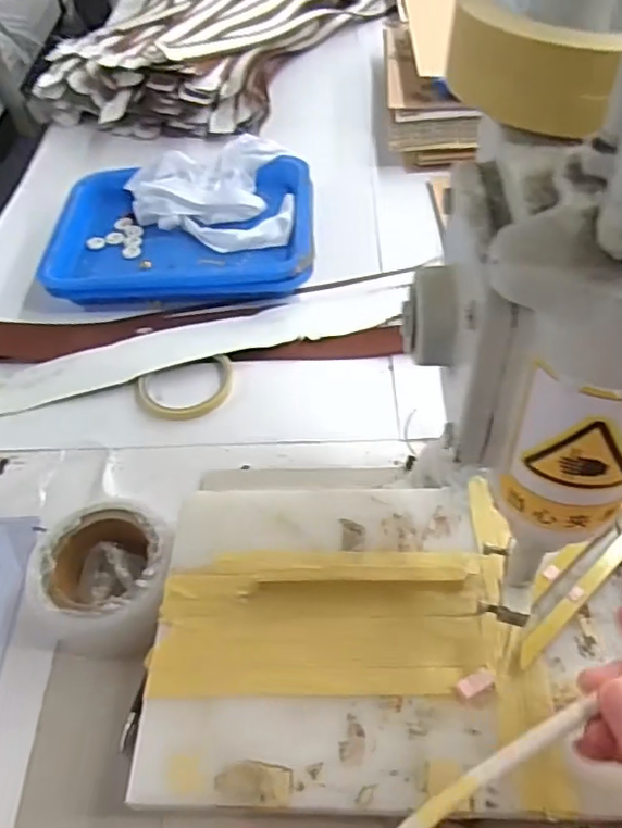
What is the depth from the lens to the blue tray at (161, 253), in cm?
75.0
